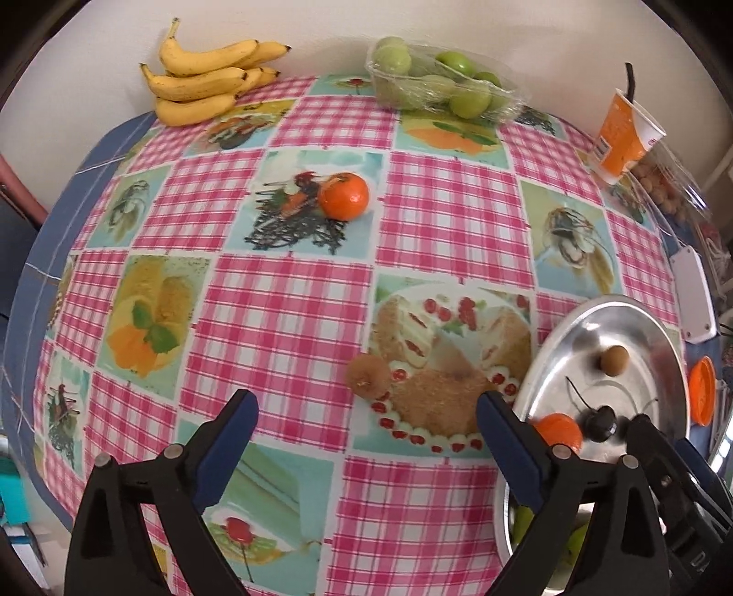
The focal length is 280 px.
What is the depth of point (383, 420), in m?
0.16
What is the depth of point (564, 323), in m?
0.14
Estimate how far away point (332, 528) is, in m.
0.14
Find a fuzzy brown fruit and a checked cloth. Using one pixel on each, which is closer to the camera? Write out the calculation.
Fuzzy brown fruit: at (369, 375), depth ≈ 14.7 cm
Checked cloth: at (293, 293), depth ≈ 18.6 cm
Compare the depths: 14.7 < 18.6
Closer: fuzzy brown fruit
